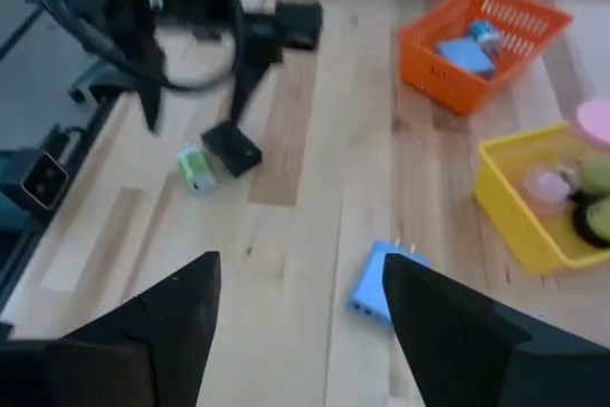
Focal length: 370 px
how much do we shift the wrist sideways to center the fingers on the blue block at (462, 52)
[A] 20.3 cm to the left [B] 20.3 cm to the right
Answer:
B
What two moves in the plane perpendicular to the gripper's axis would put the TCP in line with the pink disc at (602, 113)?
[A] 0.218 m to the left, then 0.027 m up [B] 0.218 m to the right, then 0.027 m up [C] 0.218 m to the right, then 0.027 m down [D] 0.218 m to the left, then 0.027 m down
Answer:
B
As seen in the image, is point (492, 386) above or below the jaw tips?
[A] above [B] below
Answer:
B
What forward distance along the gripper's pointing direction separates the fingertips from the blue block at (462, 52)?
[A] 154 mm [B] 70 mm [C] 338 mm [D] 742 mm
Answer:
C
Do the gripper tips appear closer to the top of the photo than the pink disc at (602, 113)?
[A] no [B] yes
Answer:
A
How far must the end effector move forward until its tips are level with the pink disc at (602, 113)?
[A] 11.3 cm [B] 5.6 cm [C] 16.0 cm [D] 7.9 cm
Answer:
C
